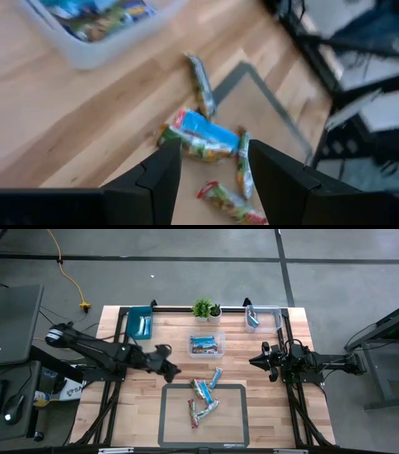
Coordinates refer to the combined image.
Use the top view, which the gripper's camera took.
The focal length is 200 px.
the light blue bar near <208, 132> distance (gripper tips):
21 cm.
